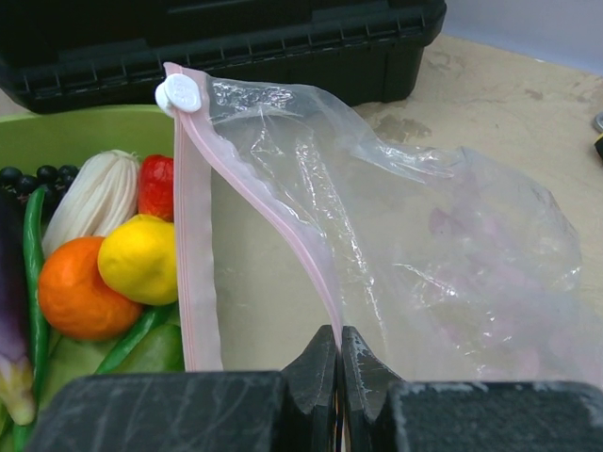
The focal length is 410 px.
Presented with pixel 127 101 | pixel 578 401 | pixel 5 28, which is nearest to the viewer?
pixel 578 401

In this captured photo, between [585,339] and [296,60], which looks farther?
[296,60]

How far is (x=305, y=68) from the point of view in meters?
0.408

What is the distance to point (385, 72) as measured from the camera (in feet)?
1.450

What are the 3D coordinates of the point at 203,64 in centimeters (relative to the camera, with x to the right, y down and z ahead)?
(-8.7, -14.6, 38.1)

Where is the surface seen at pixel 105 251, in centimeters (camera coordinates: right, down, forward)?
(-14.2, 1.9, 31.6)

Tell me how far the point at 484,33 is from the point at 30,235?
1.874 ft

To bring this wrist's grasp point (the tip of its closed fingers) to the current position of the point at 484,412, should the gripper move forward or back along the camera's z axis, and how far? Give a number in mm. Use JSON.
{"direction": "back", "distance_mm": 115}

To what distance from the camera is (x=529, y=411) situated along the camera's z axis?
0.030 meters

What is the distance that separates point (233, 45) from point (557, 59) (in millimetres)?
422

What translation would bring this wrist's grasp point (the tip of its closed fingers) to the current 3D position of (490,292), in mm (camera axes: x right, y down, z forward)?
(132, 14, 156)

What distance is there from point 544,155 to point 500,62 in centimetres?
16.0

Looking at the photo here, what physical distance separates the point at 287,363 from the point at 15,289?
219 mm

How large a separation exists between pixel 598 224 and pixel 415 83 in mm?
267

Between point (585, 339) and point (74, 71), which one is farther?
point (74, 71)

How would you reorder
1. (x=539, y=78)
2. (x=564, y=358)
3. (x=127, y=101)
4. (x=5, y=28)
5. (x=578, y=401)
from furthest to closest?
(x=539, y=78) → (x=127, y=101) → (x=5, y=28) → (x=564, y=358) → (x=578, y=401)

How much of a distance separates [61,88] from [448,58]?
1.440 feet

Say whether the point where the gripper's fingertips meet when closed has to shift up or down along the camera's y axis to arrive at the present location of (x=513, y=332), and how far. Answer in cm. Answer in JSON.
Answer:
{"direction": "down", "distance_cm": 4.4}

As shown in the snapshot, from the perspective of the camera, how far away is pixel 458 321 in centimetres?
29.1

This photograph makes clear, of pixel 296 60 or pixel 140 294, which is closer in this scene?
pixel 140 294

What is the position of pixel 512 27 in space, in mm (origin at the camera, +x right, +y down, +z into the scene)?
(279, -263, 514)

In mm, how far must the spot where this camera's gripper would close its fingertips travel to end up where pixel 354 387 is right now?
62

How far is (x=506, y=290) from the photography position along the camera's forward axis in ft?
1.003

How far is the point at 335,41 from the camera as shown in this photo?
0.383m

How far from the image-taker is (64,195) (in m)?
0.423

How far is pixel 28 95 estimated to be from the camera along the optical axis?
37.9cm

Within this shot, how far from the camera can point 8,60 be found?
367 millimetres
